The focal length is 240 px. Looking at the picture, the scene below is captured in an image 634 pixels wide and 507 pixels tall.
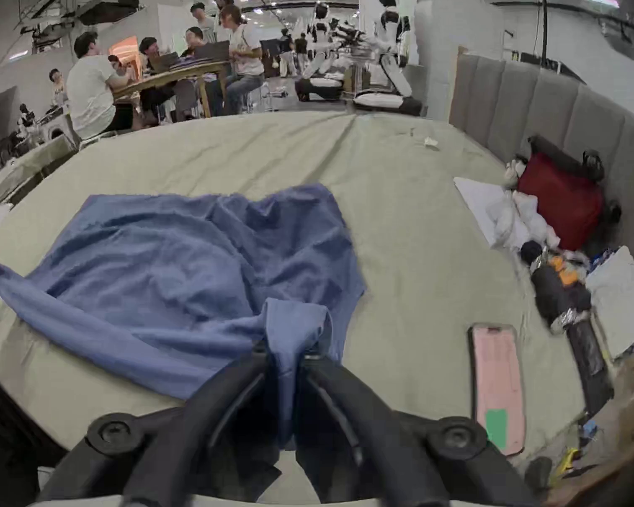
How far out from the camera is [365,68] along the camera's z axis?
299.7 centimetres

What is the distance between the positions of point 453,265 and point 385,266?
0.110 metres

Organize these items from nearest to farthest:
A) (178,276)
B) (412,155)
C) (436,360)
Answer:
(436,360)
(178,276)
(412,155)

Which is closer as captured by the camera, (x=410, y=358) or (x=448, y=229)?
(x=410, y=358)

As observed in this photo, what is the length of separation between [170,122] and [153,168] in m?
2.552

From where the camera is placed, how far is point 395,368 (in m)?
0.225

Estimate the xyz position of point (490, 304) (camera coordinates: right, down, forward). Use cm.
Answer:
(24.2, 7.5, 27.3)

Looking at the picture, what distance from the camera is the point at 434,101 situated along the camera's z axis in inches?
90.31

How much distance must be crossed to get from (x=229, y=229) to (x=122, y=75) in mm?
2079

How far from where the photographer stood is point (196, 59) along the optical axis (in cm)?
131.9

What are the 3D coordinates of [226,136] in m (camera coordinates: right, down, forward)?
(-0.288, -0.377, 0.670)

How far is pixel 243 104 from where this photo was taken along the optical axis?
1.822 m

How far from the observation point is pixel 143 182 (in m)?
0.473

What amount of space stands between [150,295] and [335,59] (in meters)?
3.925

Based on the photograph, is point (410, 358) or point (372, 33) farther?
point (372, 33)

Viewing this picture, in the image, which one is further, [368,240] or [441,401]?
[368,240]

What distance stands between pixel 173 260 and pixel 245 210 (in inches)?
5.06

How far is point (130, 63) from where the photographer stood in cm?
378.1

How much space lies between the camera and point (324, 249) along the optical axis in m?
0.306

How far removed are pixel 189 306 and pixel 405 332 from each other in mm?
247

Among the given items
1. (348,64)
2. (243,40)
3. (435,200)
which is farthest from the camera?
(348,64)

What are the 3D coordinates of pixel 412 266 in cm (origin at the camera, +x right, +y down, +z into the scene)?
(13.3, 2.0, 31.7)

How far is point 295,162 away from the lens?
52.0 cm
